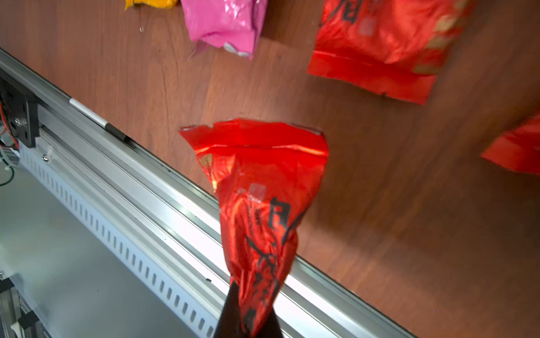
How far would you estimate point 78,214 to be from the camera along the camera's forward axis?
0.789 feet

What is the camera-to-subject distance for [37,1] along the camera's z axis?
0.616 ft

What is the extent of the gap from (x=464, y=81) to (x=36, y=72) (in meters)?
0.376

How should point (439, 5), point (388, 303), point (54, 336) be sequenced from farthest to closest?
point (54, 336)
point (388, 303)
point (439, 5)

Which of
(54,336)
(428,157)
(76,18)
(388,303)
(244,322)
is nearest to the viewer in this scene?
(244,322)

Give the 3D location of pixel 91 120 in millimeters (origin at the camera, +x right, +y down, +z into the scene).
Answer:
(-183, -46, 202)

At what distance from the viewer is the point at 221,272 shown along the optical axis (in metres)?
0.180

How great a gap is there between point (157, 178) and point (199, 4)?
0.130 m

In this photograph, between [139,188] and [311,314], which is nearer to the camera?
[311,314]

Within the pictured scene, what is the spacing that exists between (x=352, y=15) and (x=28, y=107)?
333 millimetres

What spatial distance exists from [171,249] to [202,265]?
1.49 inches

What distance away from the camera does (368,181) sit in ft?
0.395

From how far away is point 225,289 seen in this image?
0.179m

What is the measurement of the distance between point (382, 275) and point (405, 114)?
0.084m

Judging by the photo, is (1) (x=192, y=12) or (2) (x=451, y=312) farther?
(2) (x=451, y=312)

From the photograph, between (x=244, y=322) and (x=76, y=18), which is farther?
(x=76, y=18)

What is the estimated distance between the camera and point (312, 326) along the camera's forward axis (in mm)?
153

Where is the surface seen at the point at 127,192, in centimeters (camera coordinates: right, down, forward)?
(-14.2, 2.2, 19.8)

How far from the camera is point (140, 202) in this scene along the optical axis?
7.63 inches

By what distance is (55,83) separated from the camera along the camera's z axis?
0.207 meters

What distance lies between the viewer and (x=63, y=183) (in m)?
0.237

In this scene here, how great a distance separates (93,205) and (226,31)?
0.238m

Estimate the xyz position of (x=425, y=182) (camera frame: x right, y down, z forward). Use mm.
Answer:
(75, 6, 112)
